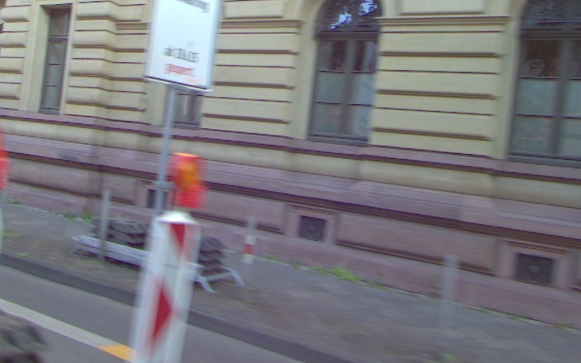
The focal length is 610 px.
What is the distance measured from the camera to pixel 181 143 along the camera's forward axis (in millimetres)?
11023

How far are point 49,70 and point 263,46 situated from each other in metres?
5.43

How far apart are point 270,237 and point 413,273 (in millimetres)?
2283

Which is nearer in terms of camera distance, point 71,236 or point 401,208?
point 401,208

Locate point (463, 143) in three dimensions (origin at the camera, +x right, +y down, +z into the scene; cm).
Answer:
(232, -49, 839)

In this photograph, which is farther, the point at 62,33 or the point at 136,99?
the point at 62,33

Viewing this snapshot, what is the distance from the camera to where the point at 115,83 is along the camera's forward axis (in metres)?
11.5

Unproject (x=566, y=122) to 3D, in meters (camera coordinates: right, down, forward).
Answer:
(3.63, -0.76, 8.35)

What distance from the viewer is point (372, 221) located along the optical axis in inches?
345

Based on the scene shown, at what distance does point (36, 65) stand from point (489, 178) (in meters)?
9.26

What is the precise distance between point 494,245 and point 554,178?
1.15 m

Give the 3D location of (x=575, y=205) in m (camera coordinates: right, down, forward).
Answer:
(3.58, 0.28, 8.05)

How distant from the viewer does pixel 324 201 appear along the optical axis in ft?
29.9

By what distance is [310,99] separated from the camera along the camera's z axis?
10.1 meters

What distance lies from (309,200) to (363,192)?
89cm

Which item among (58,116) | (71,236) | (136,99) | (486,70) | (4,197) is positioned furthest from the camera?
(58,116)

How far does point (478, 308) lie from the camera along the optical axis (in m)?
7.92

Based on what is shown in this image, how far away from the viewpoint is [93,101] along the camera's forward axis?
11221 mm

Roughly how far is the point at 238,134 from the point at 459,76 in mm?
3641

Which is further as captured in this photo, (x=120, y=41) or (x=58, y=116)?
(x=58, y=116)

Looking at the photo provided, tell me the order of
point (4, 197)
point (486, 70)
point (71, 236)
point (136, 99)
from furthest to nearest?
point (136, 99) > point (71, 236) > point (486, 70) > point (4, 197)

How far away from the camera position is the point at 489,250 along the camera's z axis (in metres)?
7.98

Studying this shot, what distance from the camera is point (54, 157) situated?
11.4m
